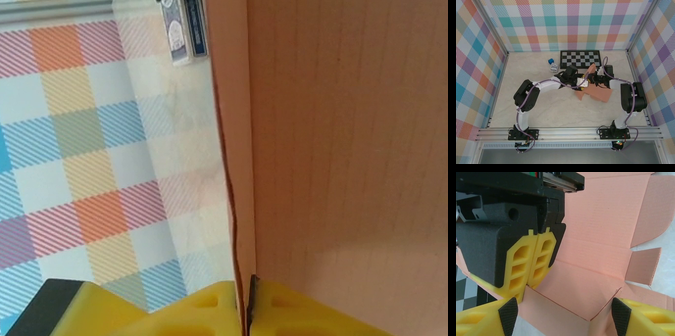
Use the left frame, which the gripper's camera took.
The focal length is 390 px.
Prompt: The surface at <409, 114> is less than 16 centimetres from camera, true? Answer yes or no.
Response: Yes

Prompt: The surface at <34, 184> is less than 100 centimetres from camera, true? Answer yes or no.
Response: Yes

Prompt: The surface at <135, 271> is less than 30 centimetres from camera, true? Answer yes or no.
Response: No

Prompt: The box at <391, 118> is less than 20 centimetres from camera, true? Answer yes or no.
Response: Yes

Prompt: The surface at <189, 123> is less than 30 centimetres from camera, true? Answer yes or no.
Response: No

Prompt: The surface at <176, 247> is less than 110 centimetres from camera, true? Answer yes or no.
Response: Yes

